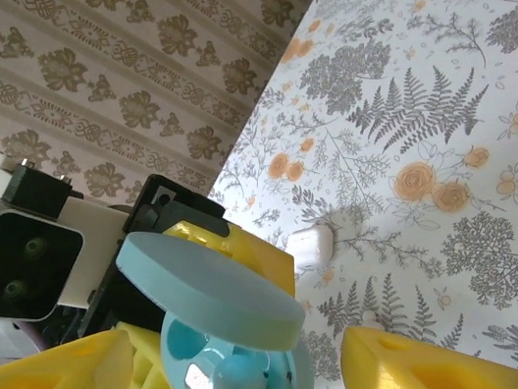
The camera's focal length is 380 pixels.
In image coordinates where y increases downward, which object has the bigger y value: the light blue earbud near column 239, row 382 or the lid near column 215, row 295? the light blue earbud
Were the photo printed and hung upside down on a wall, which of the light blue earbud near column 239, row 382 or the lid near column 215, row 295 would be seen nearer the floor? the lid
